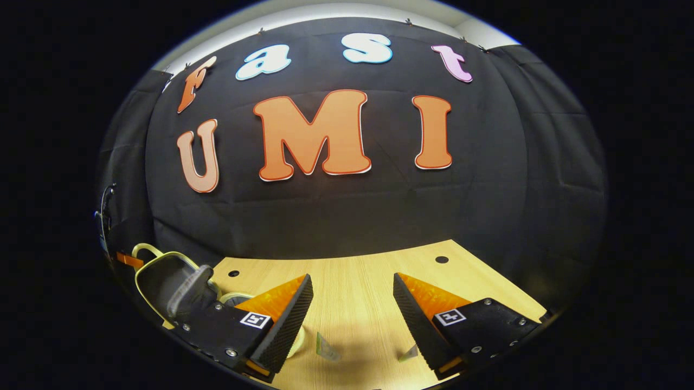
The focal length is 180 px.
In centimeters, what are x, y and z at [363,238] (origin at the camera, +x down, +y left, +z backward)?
(16.4, -6.3, -65.0)

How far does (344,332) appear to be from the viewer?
12.27 inches

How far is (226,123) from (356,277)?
76.5 centimetres

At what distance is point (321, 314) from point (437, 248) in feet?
1.805

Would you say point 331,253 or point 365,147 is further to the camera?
point 331,253

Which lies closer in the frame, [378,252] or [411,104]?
[411,104]

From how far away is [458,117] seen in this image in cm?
48.9

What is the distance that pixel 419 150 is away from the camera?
53.3cm

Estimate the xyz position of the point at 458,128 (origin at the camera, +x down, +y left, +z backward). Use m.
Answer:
(-0.307, -0.419, -0.506)

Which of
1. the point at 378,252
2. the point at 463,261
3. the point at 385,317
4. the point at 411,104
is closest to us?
the point at 385,317

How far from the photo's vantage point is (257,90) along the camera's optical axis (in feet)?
1.343

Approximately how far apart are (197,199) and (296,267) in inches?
21.22

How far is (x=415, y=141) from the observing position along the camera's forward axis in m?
0.520

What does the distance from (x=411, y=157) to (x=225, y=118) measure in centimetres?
66.8

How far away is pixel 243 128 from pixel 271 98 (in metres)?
0.144

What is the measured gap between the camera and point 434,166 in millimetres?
558

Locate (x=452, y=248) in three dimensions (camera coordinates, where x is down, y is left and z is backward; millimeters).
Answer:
(236, -455, -625)

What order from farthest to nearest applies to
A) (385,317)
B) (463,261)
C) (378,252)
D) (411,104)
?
(378,252) → (463,261) → (411,104) → (385,317)

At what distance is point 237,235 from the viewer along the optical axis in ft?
2.008

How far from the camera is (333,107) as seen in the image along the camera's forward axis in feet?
1.496

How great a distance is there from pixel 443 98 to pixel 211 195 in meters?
0.977

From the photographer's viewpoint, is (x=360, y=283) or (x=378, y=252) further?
(x=378, y=252)

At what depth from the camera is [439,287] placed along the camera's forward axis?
0.427m
